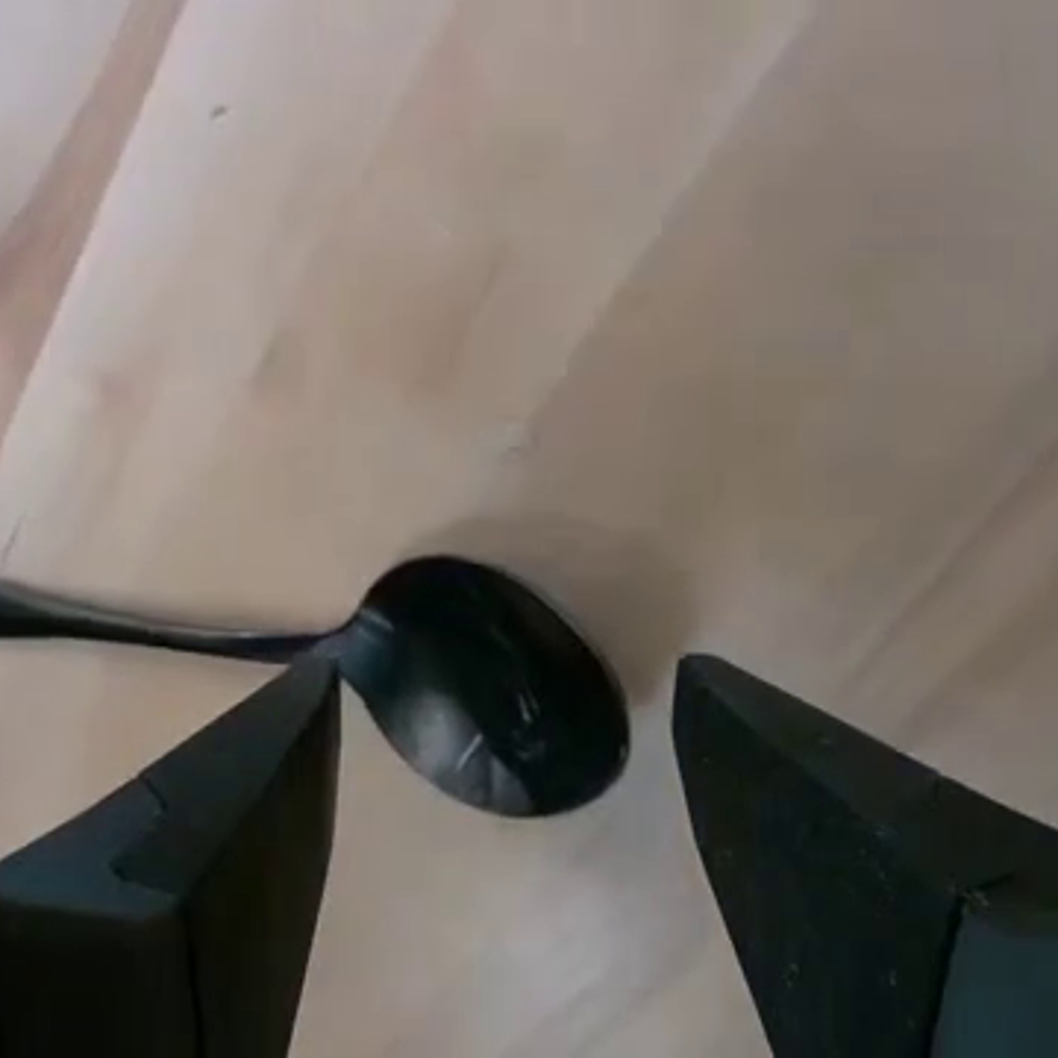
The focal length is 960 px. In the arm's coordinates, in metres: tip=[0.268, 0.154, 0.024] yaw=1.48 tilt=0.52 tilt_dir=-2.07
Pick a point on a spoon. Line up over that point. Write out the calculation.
Spoon: pixel (486, 683)
Going straight down, the gripper lands at: (615, 631)
Error right in the picture ~ -0.016 m
Error up in the picture ~ -0.007 m
Picture right, in the arm's axes = (cos(yaw), sin(yaw)) = (cos(1.48), sin(1.48)) = (0.091, 0.996)
Picture up, in the arm's axes = (-sin(yaw), cos(yaw)) = (-0.996, 0.091)
Move = error right * picture right + error up * picture up = -0.016 * (0.091, 0.996) + (-0.007) * (-0.996, 0.091) = (0.006, -0.017) m
New position = tip + move = (0.268, 0.154) + (0.006, -0.017) = (0.274, 0.137) m
Length of the move = sqrt(0.006**2 + (-0.017)**2) = 0.018 m
Lined up to begin with (within 0.02 m)? 0.018 < 0.02, so yes
